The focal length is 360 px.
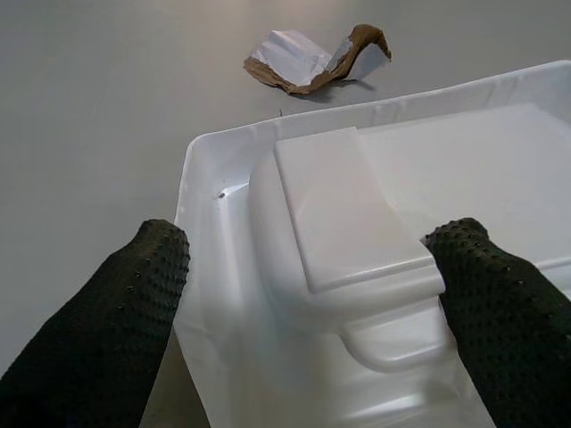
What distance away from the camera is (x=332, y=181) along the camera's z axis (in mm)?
103

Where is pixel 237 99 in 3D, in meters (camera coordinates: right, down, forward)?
(-0.029, -0.065, 0.214)

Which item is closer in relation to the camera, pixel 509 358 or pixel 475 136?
pixel 509 358

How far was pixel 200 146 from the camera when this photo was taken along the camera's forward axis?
147mm

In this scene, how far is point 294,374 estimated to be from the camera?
0.091 metres

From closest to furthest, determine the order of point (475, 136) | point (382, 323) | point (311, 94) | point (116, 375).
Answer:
1. point (116, 375)
2. point (382, 323)
3. point (475, 136)
4. point (311, 94)

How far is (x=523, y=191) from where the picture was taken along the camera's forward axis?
11.3 centimetres

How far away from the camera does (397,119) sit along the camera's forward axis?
15.1 centimetres

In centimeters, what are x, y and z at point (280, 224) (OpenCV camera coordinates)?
(-0.2, 0.4, 9.4)

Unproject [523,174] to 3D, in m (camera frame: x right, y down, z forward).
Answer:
(0.078, -0.012, 0.120)

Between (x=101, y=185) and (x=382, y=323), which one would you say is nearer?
(x=382, y=323)

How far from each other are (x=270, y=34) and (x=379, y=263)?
0.224m

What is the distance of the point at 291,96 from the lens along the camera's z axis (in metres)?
0.216

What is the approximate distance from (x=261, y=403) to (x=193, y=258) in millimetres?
48

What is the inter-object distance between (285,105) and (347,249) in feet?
0.472

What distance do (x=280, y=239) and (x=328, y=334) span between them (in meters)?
0.025

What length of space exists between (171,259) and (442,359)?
6.8 centimetres

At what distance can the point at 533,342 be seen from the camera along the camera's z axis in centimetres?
6.2

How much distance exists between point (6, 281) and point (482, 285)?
156 mm

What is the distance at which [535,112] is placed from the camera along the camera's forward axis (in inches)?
5.99

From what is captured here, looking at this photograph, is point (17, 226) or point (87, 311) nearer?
point (87, 311)

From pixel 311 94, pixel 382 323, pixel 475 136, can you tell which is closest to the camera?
pixel 382 323

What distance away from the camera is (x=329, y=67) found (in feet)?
0.666
